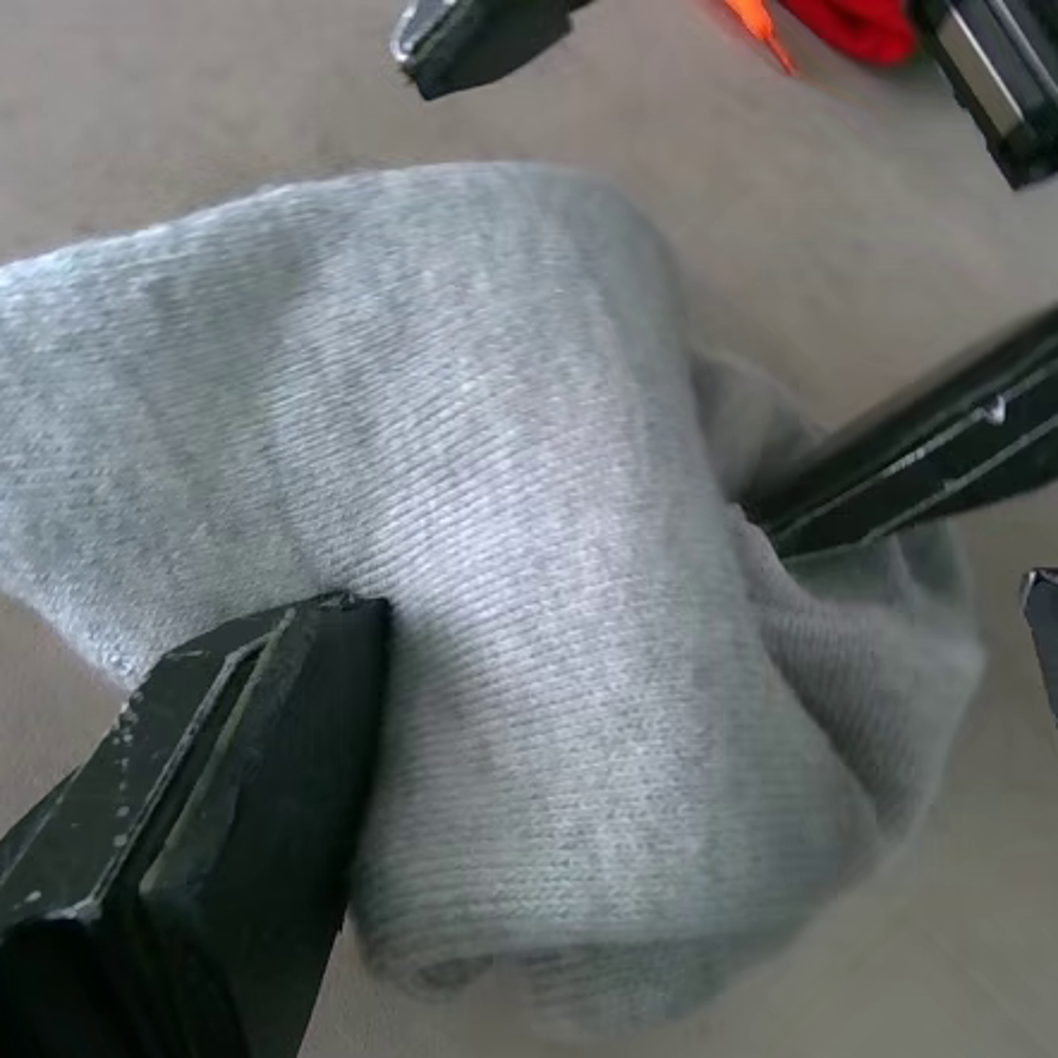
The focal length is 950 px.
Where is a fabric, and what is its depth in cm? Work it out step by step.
Pixel: (420, 388)
Endpoints: (135, 234), (824, 898)
Size in pixels = √((824 − 135)² + (898 − 234)²) = 957 px
Actual size ≈ 8.8 cm
Depth = focal length × actual size ÷ size in pixels = 950 × 8.8 ÷ 957 = 8.7 cm
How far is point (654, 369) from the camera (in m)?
0.095
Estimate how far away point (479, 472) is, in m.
0.088
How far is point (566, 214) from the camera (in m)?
0.097
